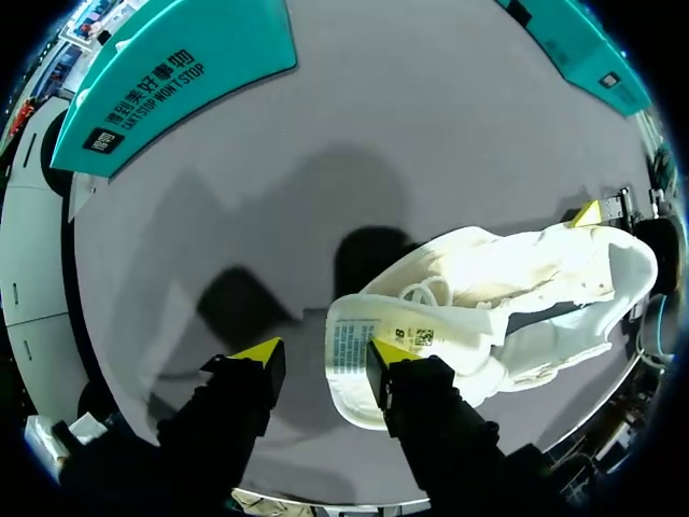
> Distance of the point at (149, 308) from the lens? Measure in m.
0.217 metres
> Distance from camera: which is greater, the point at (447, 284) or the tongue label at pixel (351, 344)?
The point at (447, 284)
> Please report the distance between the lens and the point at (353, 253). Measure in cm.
17.8 centimetres
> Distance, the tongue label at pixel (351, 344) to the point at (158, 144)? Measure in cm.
32.4 centimetres
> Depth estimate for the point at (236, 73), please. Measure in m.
0.160 metres
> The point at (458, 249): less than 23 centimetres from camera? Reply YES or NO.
YES
